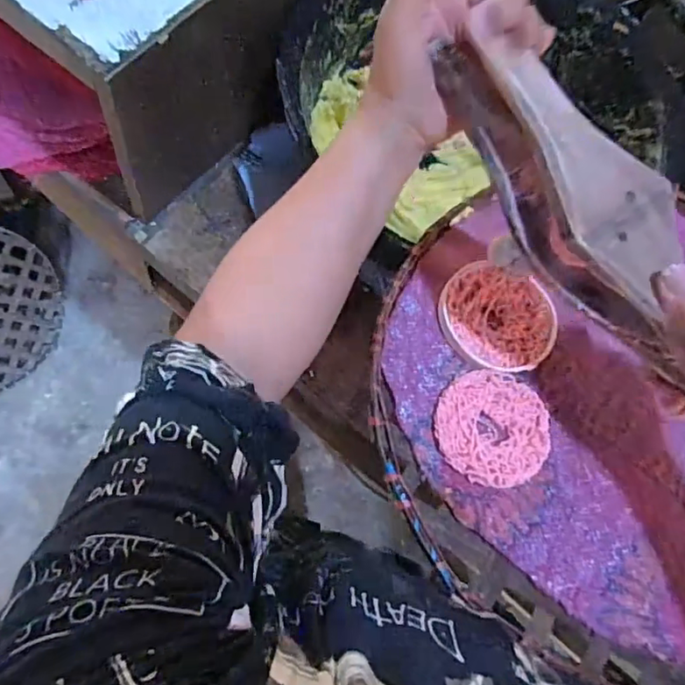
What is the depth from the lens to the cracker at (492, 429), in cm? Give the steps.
Edges: (490, 370), (490, 488)
True span parallel to the image plane: about 8.2 cm
Span in pixels = 488 - 370 = 118 px
Focal length: about 550 px
Distance from the camera = focal length * true span / span in pixels = 550 * 8.2 / 118 = 38.2 cm
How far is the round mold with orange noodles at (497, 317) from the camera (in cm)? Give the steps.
Edges: (438, 317), (557, 317)
True span parallel to the image plane: about 8.8 cm
Span in pixels = 557 - 438 = 119 px
Distance from the camera = focal length * true span / span in pixels = 550 * 8.8 / 119 = 40.7 cm
